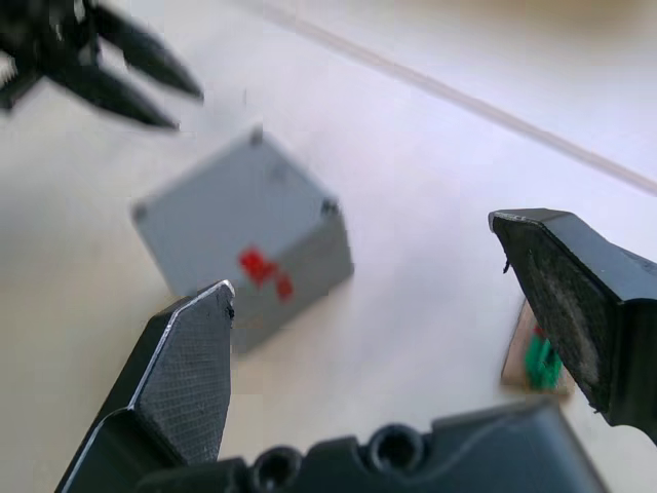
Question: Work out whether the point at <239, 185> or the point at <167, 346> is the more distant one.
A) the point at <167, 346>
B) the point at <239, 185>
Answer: B)

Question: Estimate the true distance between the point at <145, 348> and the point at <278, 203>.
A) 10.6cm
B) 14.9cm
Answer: A)

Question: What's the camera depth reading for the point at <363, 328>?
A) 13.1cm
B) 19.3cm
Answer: B)

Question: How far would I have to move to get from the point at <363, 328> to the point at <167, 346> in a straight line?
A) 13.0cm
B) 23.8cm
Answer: A)

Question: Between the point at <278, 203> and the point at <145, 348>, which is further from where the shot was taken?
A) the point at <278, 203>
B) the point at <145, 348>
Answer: A)

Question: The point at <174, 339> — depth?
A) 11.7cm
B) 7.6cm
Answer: B)

